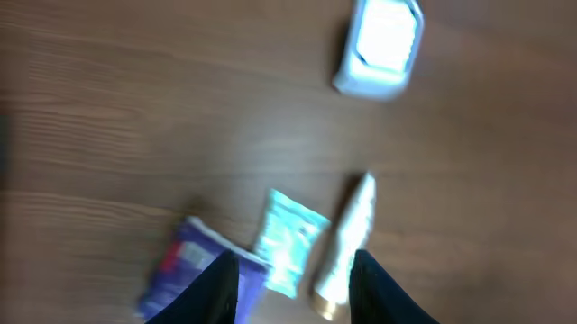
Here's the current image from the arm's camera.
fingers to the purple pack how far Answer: I'd put it at 11.1 inches.
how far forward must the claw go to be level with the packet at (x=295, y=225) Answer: 10.1 inches ahead.
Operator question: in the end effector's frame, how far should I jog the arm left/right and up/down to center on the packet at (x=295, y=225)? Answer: It's 0.3 inches right and 7.2 inches down.
